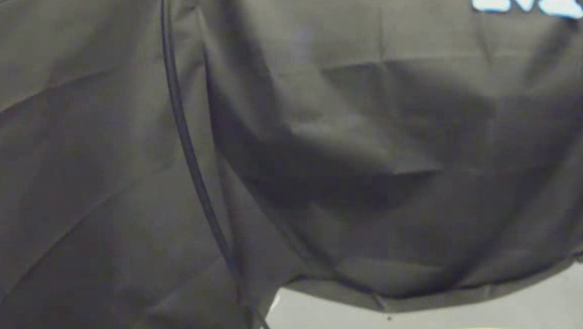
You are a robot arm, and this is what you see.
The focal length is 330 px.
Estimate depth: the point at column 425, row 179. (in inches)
32.9
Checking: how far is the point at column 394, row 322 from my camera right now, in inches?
34.7
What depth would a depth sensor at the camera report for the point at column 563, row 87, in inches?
24.1
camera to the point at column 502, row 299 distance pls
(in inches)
32.0
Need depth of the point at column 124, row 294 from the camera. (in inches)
32.0
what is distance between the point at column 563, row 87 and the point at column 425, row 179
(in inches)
19.8
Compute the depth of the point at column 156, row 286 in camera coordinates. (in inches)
34.9
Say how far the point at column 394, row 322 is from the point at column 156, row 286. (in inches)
30.6
